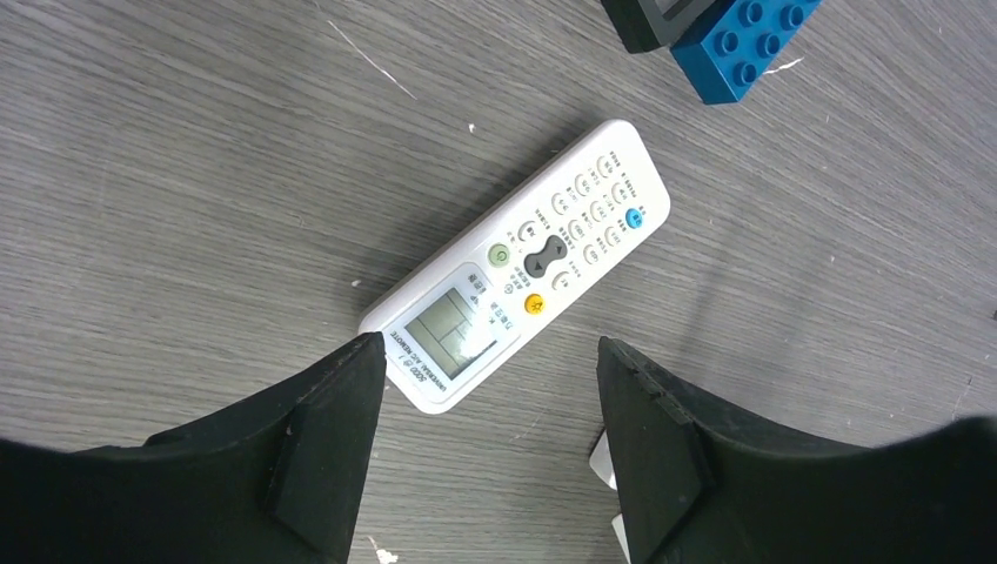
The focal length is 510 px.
(1) To slide the face-up remote at (462, 314) toward the blue brick at (724, 52), which way do I push it, left or right, from the camera's view?
Solution: right
(2) After rotating the frame by 180°, which direction from the blue brick at (724, 52), right or left, would you look to find the face-up remote at (462, 314)?
Solution: right
(3) Picture a shutter sliding up over the image from the bottom. Which gets covered first: the face-up remote at (462, 314) or the blue brick at (724, 52)?
Solution: the face-up remote
(4) With y growing downward, would a filter keeping objects whose y is smaller than the y of the face-up remote at (462, 314) keep the blue brick at (724, 52)?
Solution: yes
